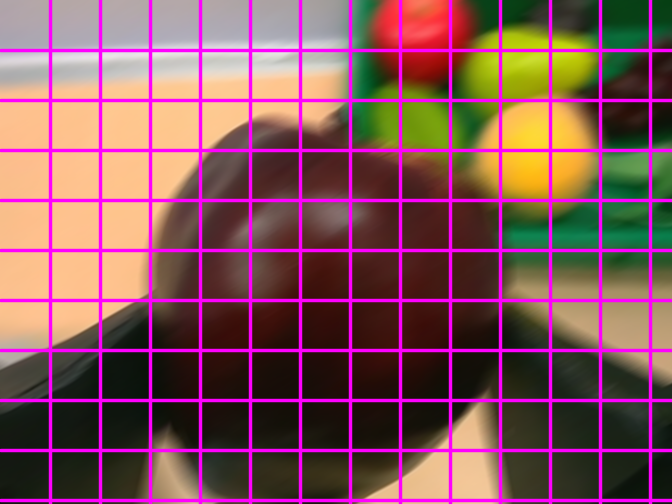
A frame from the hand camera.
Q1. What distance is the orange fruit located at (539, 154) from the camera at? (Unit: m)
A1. approximately 0.34 meters

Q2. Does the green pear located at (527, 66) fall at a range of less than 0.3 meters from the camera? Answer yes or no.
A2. no

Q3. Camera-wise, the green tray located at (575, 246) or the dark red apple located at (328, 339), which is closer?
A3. the dark red apple

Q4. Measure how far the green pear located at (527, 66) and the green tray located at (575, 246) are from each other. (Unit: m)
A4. approximately 0.13 meters

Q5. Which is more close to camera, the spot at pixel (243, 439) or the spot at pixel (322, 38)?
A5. the spot at pixel (243, 439)

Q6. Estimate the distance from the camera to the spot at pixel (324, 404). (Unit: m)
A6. approximately 0.10 meters

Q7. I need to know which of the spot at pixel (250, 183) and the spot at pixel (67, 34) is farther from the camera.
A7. the spot at pixel (67, 34)

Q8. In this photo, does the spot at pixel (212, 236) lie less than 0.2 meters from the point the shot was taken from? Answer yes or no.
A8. yes

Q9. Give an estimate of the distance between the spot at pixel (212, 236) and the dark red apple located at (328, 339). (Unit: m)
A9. approximately 0.03 meters

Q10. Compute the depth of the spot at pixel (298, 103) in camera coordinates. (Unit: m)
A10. approximately 0.50 meters

